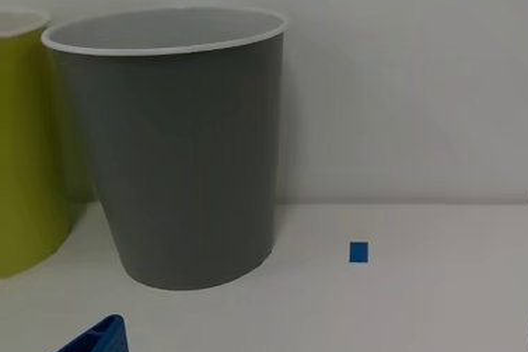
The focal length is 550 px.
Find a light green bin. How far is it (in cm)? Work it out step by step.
Location: (24, 136)
Endpoints: (33, 11), (33, 264)
Size in the image = 264 - 11 = 253 px
Actual size ≈ 25.3 cm
Distance from the camera = focal length * actual size / size in the image = 550 * 25.3 / 253 = 55.0 cm
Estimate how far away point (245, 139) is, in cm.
46.7
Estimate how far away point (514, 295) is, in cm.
50.5
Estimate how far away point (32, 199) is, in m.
0.526
